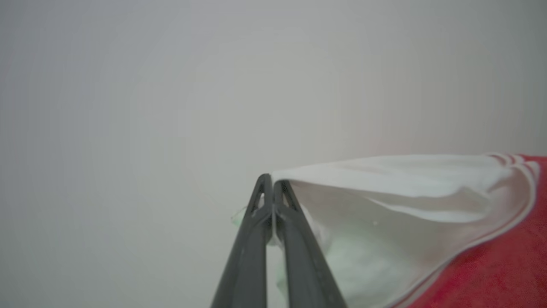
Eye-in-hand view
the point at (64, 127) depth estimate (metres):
0.287
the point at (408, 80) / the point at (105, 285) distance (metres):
0.561
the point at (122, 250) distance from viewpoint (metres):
0.306
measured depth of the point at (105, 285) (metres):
0.302
